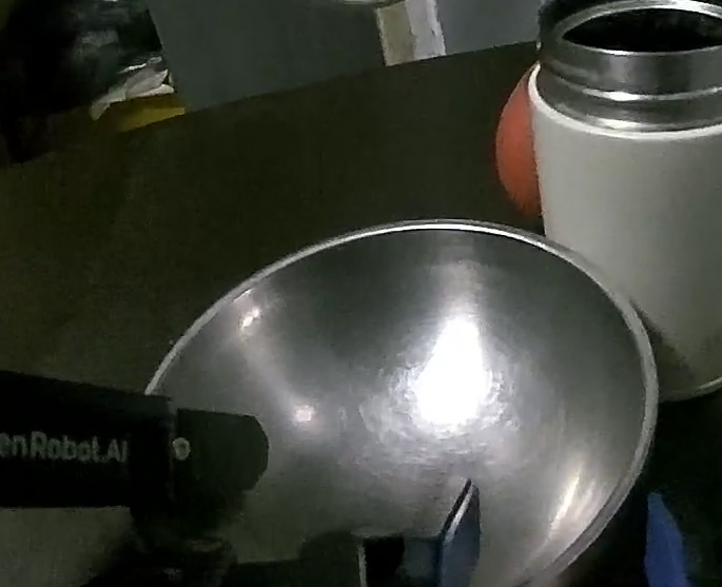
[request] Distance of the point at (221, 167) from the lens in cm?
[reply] The distance between the camera and the point at (221, 167) comes out to 39.3 cm.
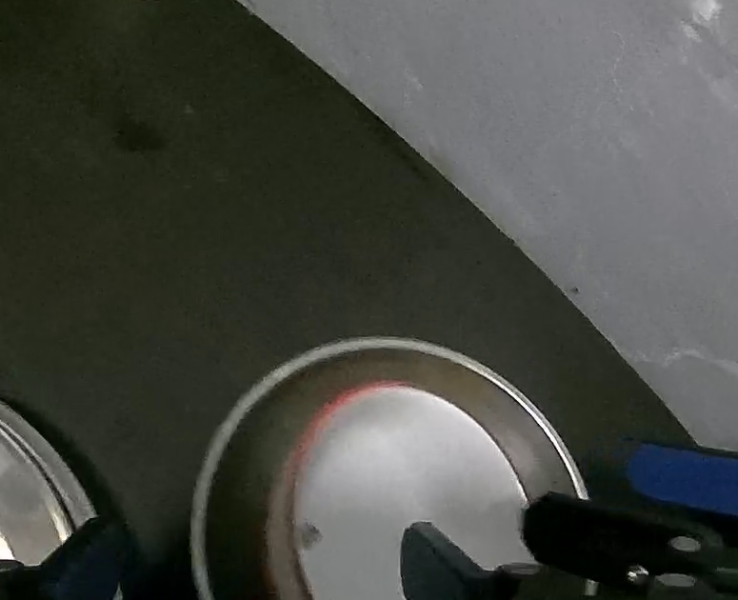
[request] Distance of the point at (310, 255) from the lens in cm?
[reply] The distance between the camera and the point at (310, 255) comes out to 29.9 cm.
